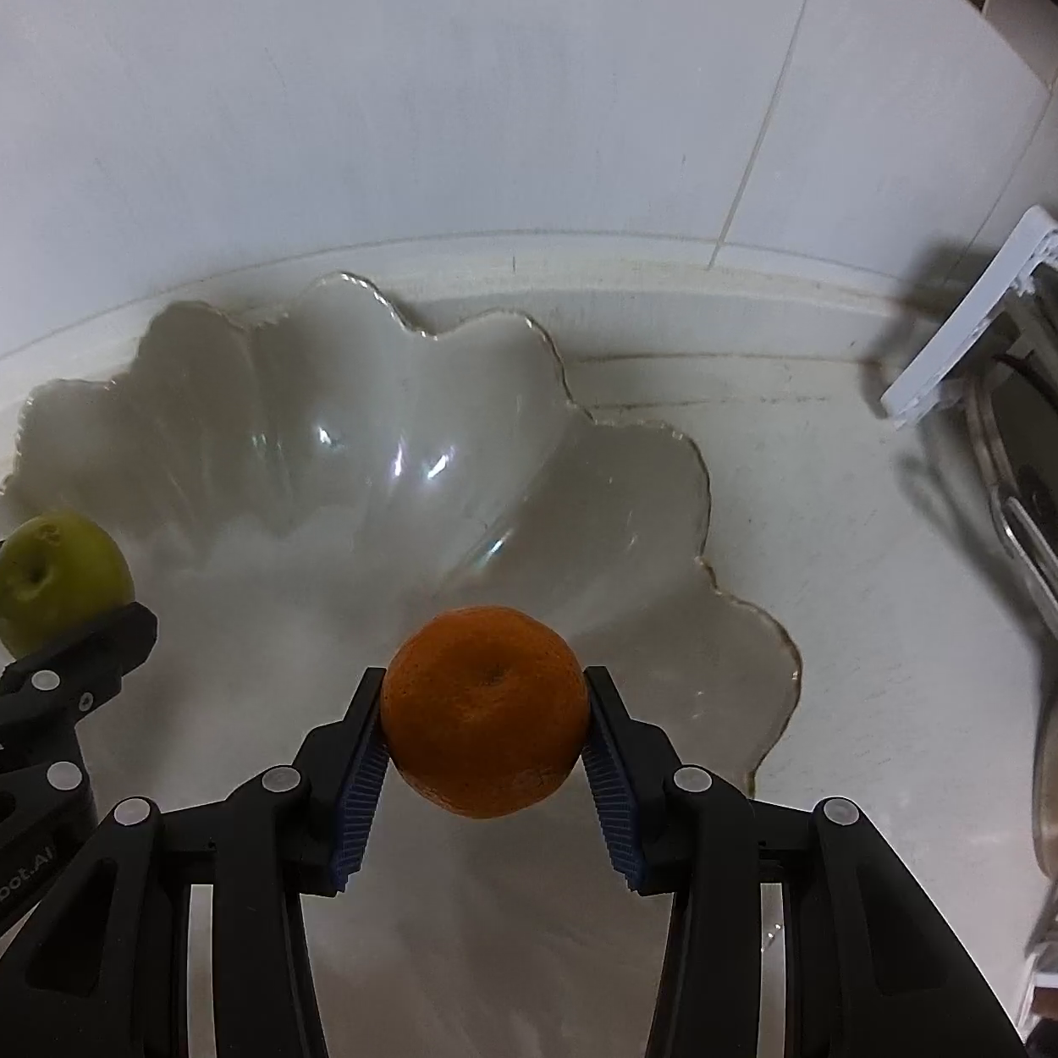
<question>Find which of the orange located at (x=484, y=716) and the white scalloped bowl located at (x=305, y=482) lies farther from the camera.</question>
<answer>The white scalloped bowl</answer>
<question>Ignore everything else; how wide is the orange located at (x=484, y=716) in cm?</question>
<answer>Around 4.0 cm</answer>
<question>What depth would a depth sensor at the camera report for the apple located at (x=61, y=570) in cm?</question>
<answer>Around 10.3 cm</answer>
